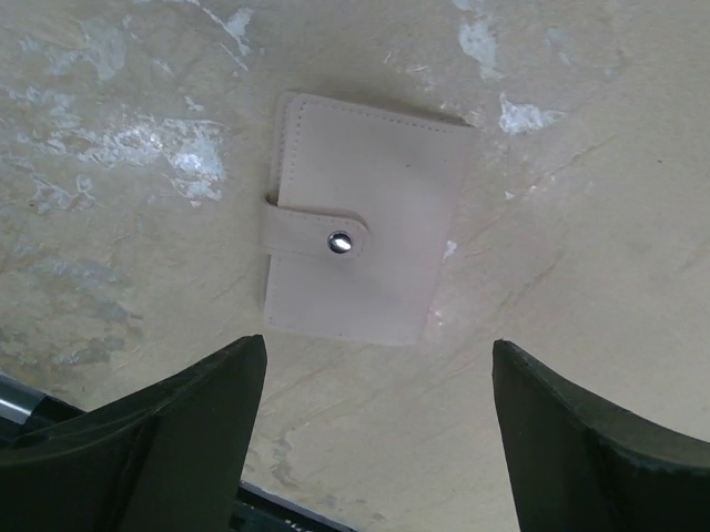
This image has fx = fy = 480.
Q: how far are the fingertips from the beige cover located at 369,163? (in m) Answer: 0.074 m
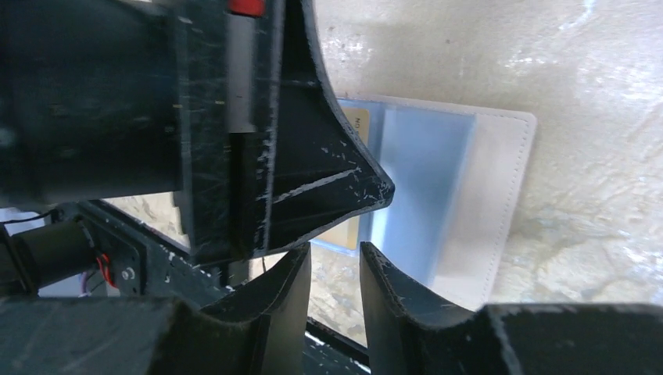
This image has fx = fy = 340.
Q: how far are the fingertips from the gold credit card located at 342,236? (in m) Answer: 0.080 m
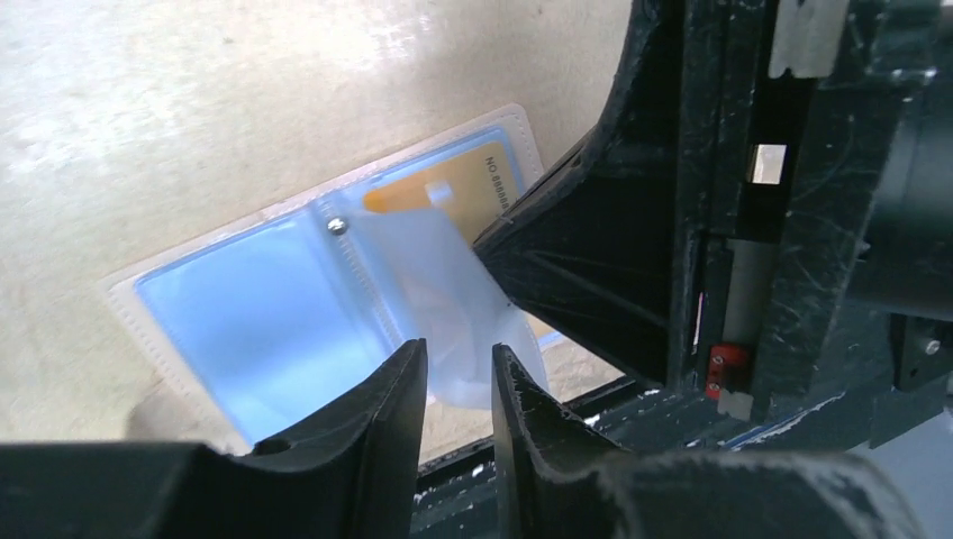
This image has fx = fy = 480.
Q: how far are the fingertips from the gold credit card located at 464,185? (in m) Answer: 0.067 m
